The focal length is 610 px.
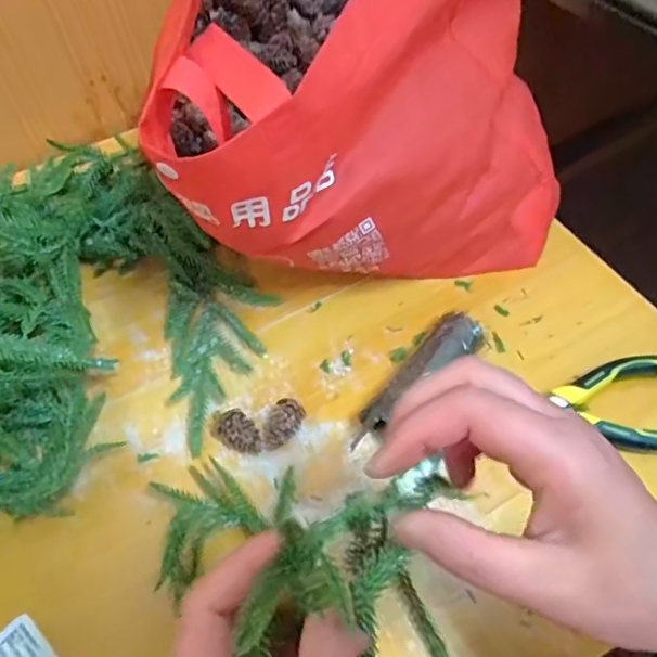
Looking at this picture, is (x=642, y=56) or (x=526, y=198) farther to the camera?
(x=642, y=56)

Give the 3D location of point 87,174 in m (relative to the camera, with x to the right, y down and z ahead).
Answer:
(-0.193, -0.124, 0.487)

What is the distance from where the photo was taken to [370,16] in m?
0.339

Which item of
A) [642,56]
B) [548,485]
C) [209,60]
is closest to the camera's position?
[548,485]

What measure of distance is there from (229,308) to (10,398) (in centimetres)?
16.9

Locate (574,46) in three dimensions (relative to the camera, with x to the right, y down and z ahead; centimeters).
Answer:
(29.5, -33.9, 73.0)

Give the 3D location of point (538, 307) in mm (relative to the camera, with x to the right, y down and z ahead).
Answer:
(164, -17, 476)

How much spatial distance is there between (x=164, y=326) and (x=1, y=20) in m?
0.309

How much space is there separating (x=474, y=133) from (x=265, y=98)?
18.4 centimetres

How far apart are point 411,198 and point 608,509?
27.5cm

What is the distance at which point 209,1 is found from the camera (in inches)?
18.87

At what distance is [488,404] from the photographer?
199 mm

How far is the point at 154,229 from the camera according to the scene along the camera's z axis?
485 mm

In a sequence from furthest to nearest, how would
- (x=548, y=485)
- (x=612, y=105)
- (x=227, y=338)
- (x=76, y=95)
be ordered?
(x=612, y=105), (x=76, y=95), (x=227, y=338), (x=548, y=485)

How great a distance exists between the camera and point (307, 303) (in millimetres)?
490

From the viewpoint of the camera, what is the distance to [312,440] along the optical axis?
0.418 m

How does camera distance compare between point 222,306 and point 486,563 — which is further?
point 222,306

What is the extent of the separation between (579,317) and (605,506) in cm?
30.3

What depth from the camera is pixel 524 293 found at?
48.4cm

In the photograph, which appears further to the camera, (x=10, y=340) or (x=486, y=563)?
(x=10, y=340)

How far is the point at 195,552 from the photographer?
0.365 meters

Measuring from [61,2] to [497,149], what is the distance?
406mm

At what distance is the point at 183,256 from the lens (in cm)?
49.3
